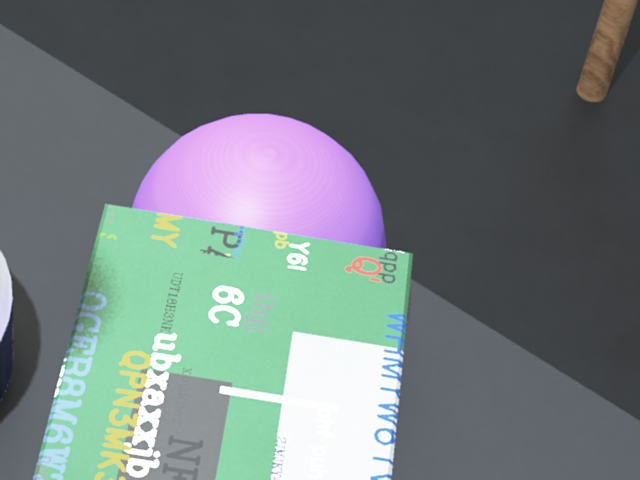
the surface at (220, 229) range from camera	13.3 in
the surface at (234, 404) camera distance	12.2 in
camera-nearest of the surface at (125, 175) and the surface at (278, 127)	The surface at (278, 127)
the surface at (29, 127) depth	22.4 in
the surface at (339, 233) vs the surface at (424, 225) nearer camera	The surface at (339, 233)
